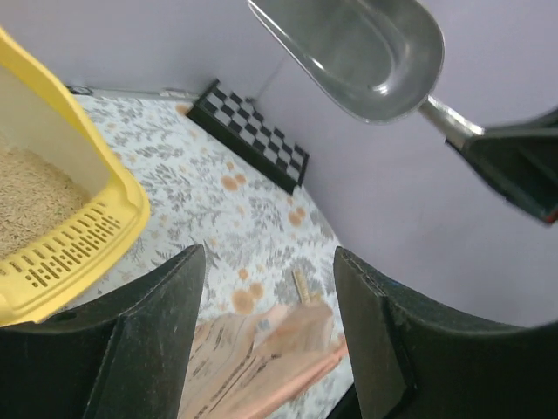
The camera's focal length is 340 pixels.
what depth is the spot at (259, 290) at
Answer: about 633 millimetres
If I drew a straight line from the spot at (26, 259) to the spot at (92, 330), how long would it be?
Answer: about 369 millimetres
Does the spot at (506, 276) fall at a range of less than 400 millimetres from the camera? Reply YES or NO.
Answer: NO
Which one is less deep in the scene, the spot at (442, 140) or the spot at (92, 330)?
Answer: the spot at (92, 330)
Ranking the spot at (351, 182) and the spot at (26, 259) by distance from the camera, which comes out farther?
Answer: the spot at (351, 182)
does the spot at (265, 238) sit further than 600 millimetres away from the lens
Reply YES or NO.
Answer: YES
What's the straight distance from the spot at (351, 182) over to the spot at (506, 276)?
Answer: about 399 millimetres
